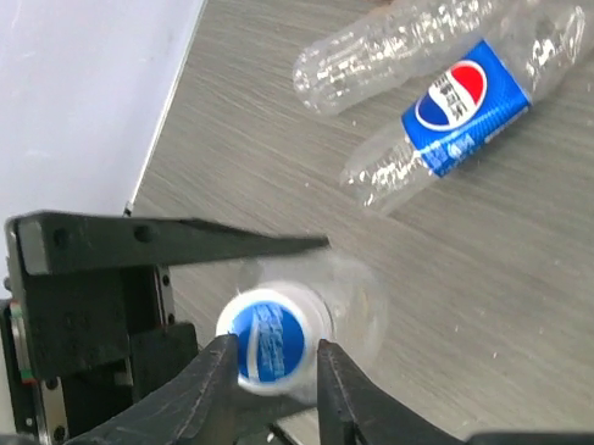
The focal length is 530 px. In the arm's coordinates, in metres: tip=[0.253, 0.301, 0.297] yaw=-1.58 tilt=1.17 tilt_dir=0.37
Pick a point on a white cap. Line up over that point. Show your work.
White cap: at (277, 315)
Spot straight below the gripper: (274, 351)
Error right in the image ~ 0.002 m
Error up in the image ~ 0.010 m
Image right, in the arm's axes = (cos(yaw), sin(yaw)) = (cos(-1.58), sin(-1.58)) = (-0.009, -1.000)
Image up, in the arm's axes = (-sin(yaw), cos(yaw)) = (1.000, -0.009)
Move = error right * image right + error up * image up = 0.002 * (-0.009, -1.000) + 0.010 * (1.000, -0.009) = (0.010, -0.002) m
New position = tip + move = (0.253, 0.301) + (0.010, -0.002) = (0.263, 0.299) m
Distance to move = sqrt(0.010**2 + (-0.002)**2) = 0.010 m
Lined up already (within 0.02 m)? 0.010 < 0.02, so yes
